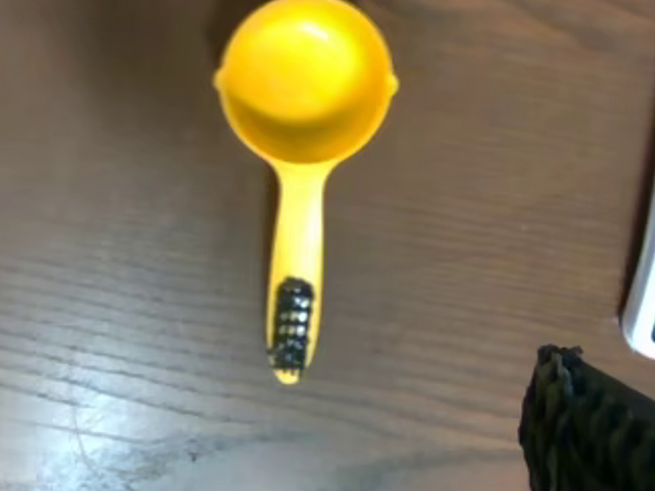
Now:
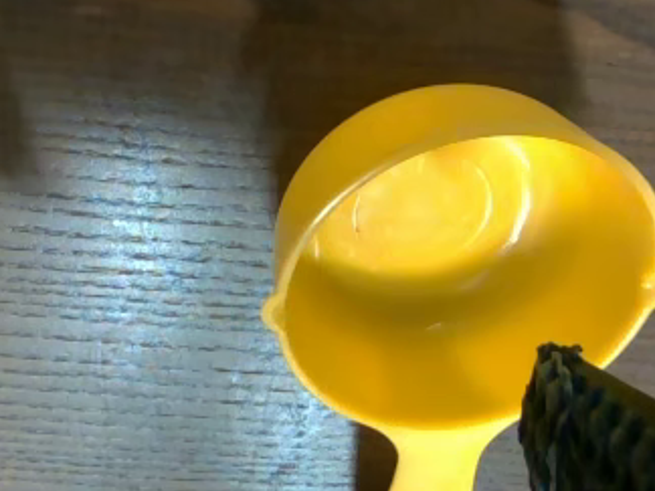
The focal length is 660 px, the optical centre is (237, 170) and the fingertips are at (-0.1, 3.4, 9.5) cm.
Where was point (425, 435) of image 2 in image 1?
[293, 170]
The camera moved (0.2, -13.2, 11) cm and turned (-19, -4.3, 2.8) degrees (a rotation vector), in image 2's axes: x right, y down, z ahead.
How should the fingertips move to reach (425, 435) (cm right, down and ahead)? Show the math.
Match in image 1: (293, 170)
Lens distortion: small
With the camera's turn undone = (293, 170) rotated by (19, 4.3, -2.8) degrees = (343, -63)
Shift in y = -63 - 435 = -498 px
Pixels from centre = -63 - 170 = -233 px
Depth = (focal length * move down - pixels from centre * move ahead) / shift = (660 * (-13.2) - (-233) * 11) / (-498) = (-8712 - (-2563)) / (-498) = -6149 / (-498) = 12.3 cm
Right of the camera = (x - centre x) * depth / focal length = (425 - 237) * 12.3 / 660 = 3.5 cm
Down from the camera = (y - centre y) * depth / focal length = (435 - 170) * 12.3 / 660 = 4.9 cm
Offset = (right, down, depth) - fingertips = (3.5, 4.9, 12.3) - (-0.1, 3.4, 9.5) = (3.6, 1.5, 2.8) cm
Is that point where the fingertips would close? no
